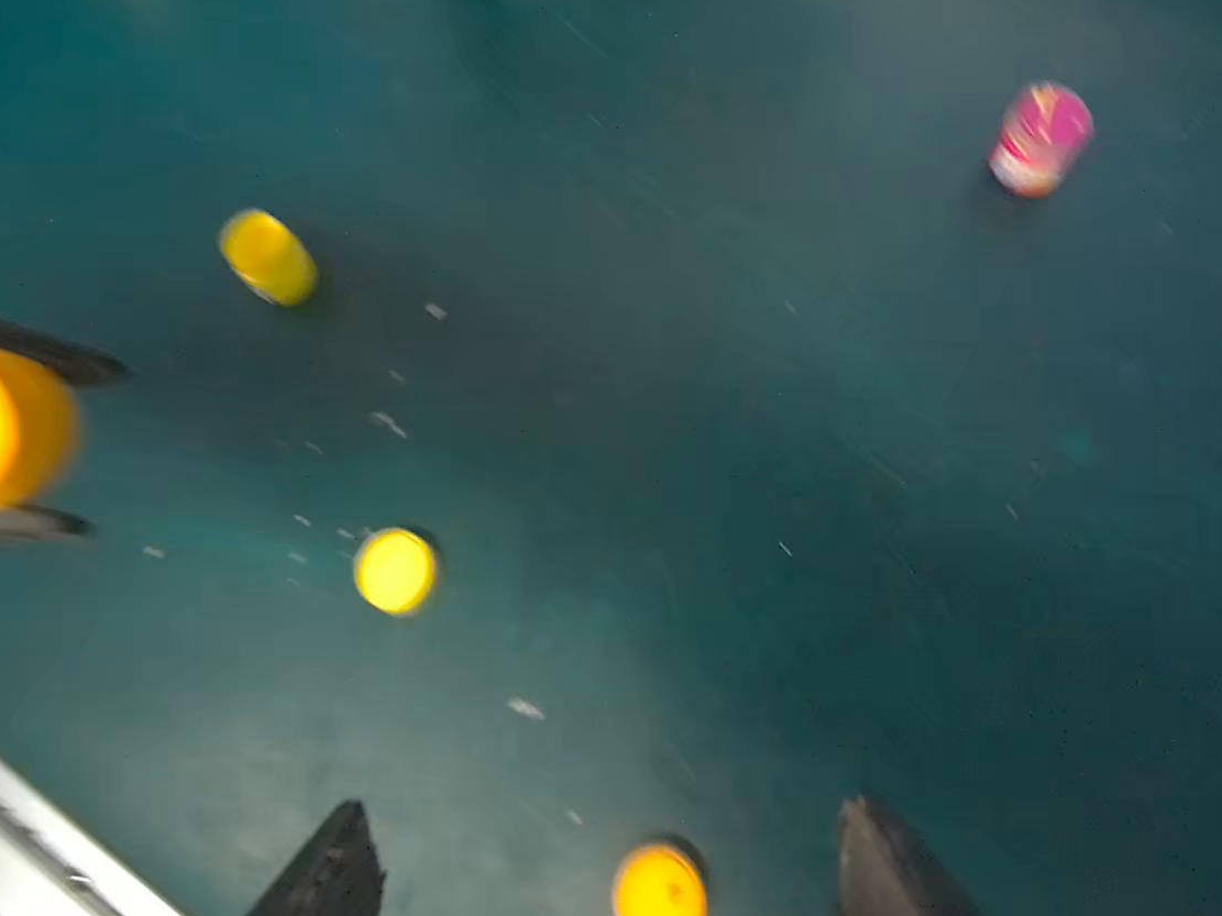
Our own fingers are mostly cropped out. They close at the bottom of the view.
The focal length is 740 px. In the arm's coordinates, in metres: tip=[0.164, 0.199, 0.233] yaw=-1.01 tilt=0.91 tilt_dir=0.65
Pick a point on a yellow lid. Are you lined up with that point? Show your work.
Yellow lid: pixel (660, 891)
Where the gripper would land if it went straight down: (656, 821)
Gap right in the image ≈ 0.001 m
Gap up in the image ≈ -0.022 m
Image right, in the arm's axes = (cos(yaw), sin(yaw)) = (cos(-1.01), sin(-1.01)) = (0.532, -0.847)
Image up, in the arm's axes = (-sin(yaw), cos(yaw)) = (0.847, 0.532)
Move = gap right × image right + gap up × image up = 0.001 × (0.532, -0.847) + (-0.022) × (0.847, 0.532) = (-0.018, -0.013) m
Goal = tip + move = (0.164, 0.199) + (-0.018, -0.013) = (0.146, 0.186) m
Distance to move = √((-0.018)² + (-0.013)²) = 0.022 m
Lined up (within 0.02 m)? 0.022 ≥ 0.02, so no
